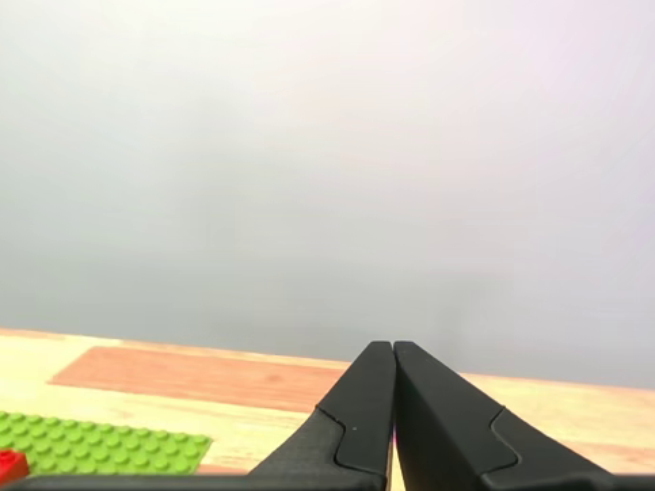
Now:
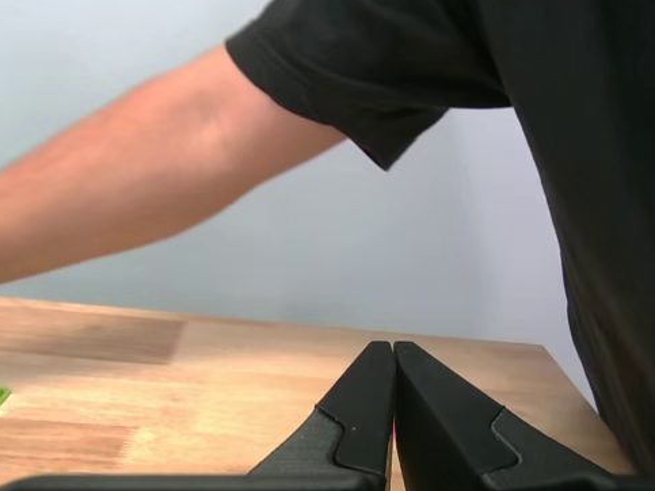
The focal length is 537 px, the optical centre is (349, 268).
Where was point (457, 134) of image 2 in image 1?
[616, 160]
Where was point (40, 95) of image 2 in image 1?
[213, 158]
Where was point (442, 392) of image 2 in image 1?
on the gripper
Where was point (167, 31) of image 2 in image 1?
[319, 89]
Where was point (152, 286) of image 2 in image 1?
[310, 325]
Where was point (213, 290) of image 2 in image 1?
[366, 328]
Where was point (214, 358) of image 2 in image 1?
hidden
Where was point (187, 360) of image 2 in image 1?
hidden
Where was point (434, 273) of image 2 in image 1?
[595, 306]
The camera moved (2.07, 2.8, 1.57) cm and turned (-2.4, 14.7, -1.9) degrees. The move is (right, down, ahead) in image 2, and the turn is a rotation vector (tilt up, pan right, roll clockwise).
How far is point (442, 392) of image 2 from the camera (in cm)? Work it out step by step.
Match in image 1: it moves with the camera, so can't triangulate
Depth by eye: about 8.1 cm
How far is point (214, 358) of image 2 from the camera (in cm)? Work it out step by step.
Match in image 1: hidden, so can't triangulate
Depth by eye: about 45.7 cm
